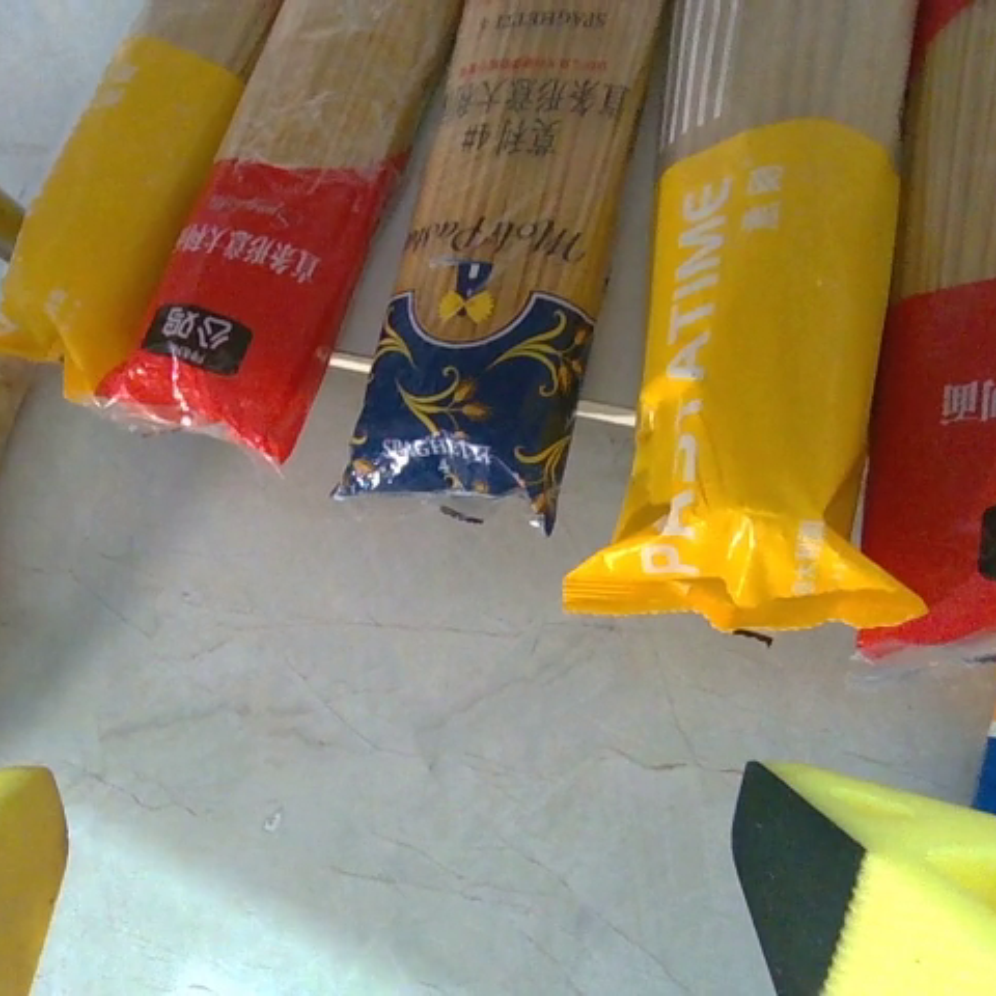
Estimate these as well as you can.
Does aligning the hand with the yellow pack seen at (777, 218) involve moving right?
yes
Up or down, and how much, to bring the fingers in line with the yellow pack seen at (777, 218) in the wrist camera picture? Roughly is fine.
up 43 millimetres
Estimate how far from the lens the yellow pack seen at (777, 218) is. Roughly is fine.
226 millimetres
